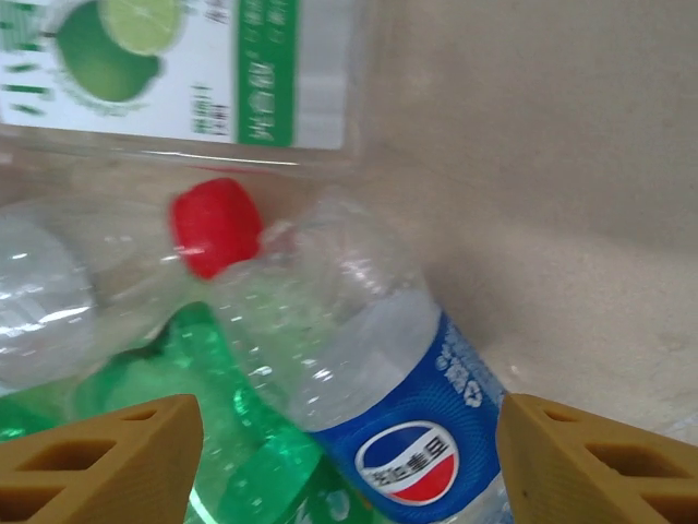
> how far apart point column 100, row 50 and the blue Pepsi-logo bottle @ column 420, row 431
That's roughly 0.131 metres.
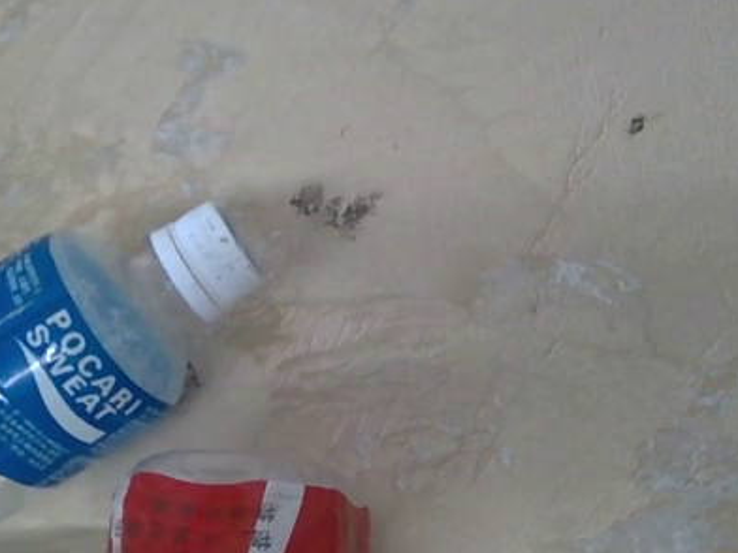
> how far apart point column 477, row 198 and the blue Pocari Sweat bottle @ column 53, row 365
That's roughly 0.138 metres.
